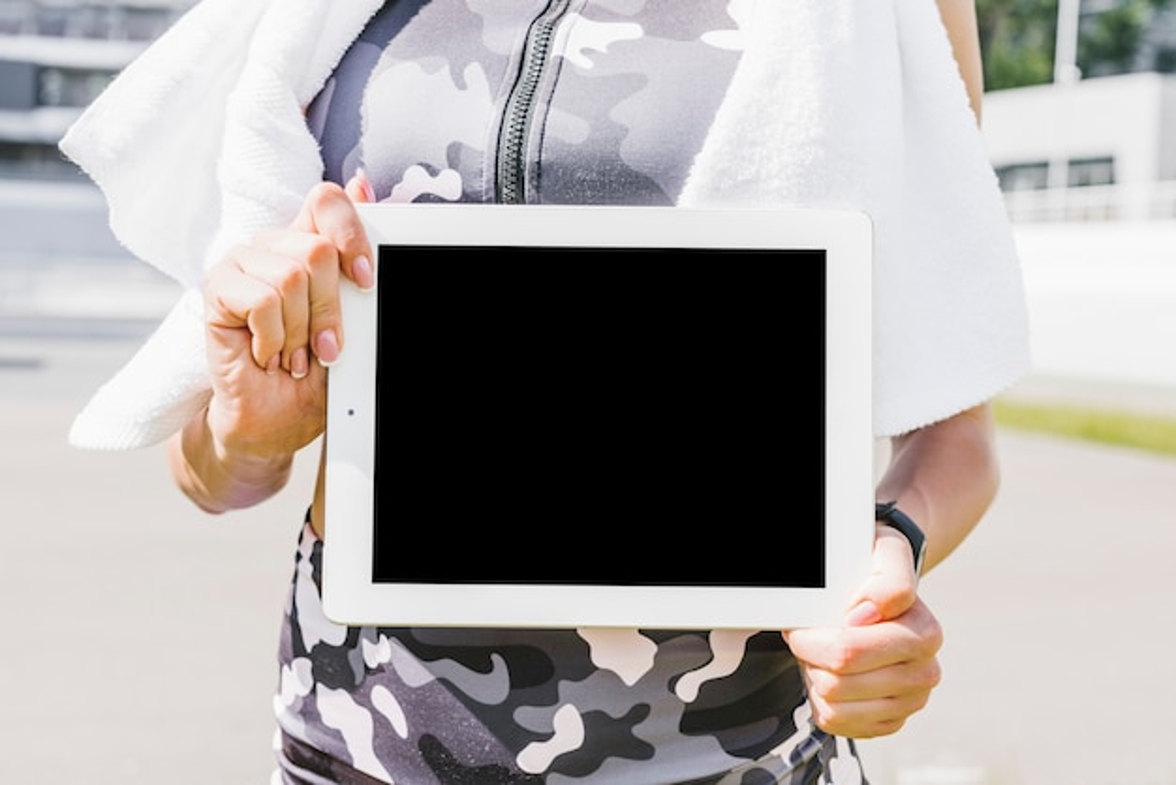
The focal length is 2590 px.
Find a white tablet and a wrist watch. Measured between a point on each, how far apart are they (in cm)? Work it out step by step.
White tablet: at (602, 419), depth ≈ 114.3 cm
Wrist watch: at (902, 528), depth ≈ 117.1 cm
Offset across the image ≈ 14.5 cm
Depth offset = 117.1 − 114.3 = 2.8 cm
Total distance = √(offset across the image² + depth offset²) = √(14.5² + 2.8²) = 14.8 cm
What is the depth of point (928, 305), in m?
1.216
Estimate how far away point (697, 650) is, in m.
1.204
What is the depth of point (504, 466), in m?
1.147
